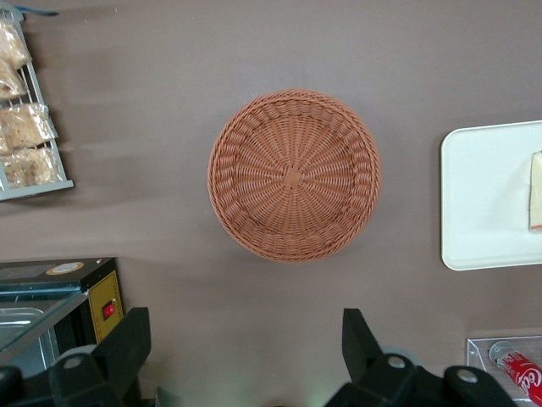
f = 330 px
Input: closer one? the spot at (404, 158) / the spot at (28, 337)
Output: spot at (28, 337)
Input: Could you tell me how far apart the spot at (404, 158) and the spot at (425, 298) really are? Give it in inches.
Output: 11.0
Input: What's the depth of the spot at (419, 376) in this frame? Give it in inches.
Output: 4.0
